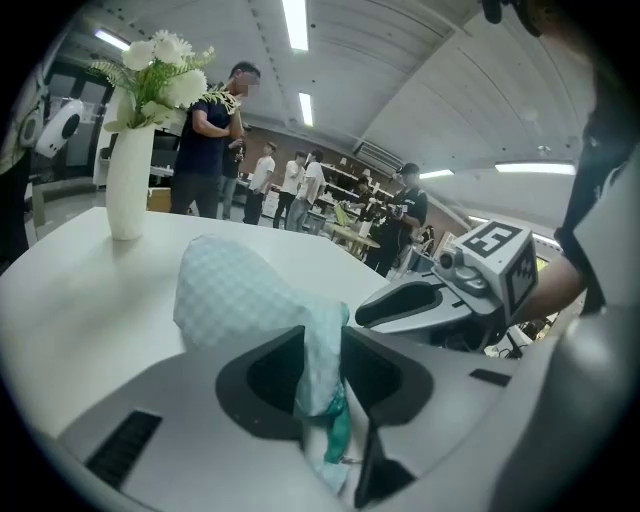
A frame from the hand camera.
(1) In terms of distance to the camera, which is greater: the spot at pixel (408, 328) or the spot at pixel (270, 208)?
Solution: the spot at pixel (270, 208)
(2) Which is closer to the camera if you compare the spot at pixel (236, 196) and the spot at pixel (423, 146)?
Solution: the spot at pixel (423, 146)
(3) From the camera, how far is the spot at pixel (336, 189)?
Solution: about 3.98m
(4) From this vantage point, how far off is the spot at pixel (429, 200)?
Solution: about 4.23m
